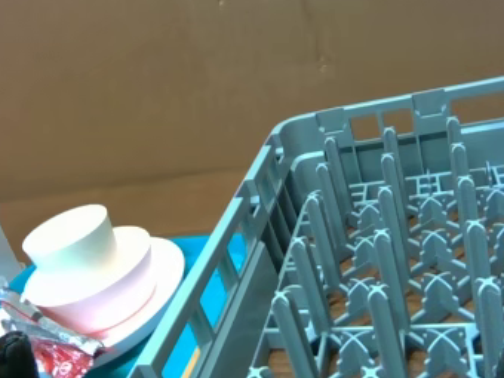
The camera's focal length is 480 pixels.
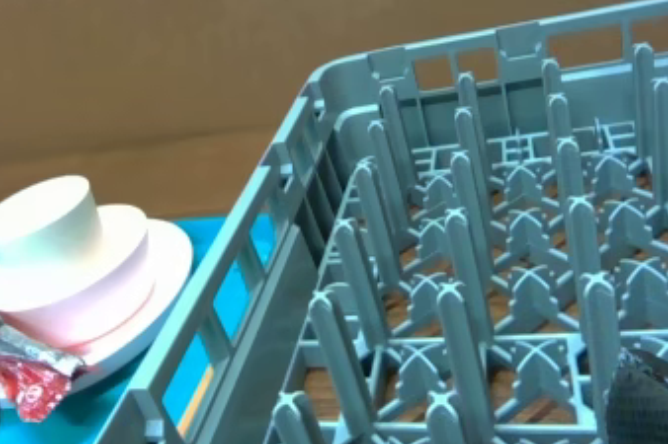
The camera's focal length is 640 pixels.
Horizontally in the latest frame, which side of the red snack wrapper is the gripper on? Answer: Right.
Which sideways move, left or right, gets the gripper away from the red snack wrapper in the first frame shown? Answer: Right.
